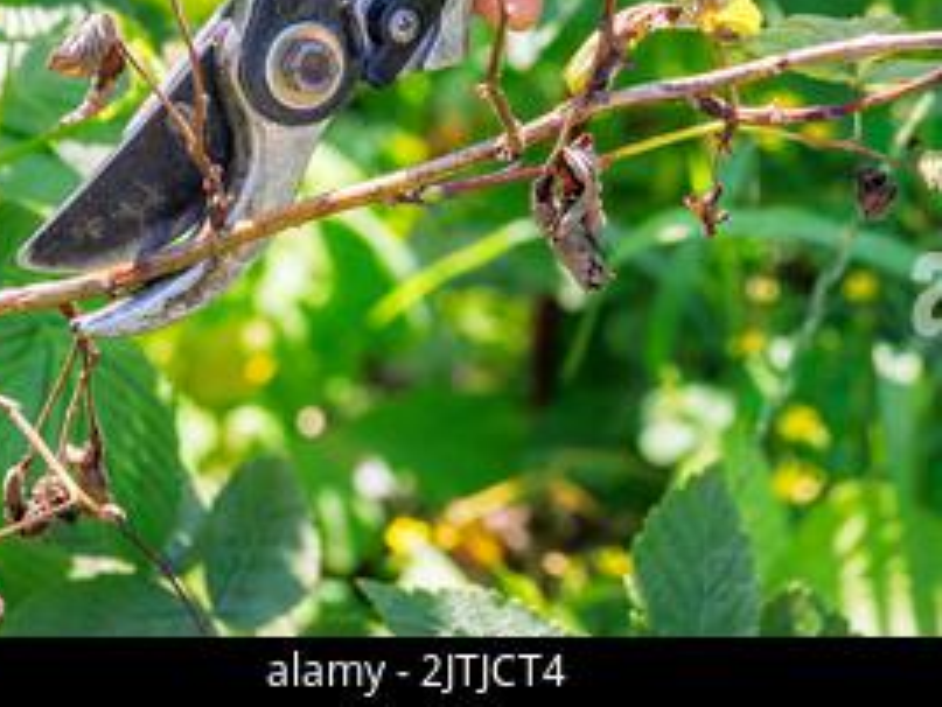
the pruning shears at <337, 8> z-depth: 88.2 cm
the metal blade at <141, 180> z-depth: 86.3 cm
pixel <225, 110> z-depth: 87.7 cm
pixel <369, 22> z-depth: 88.9 cm
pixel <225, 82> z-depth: 87.4 cm
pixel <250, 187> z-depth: 87.2 cm
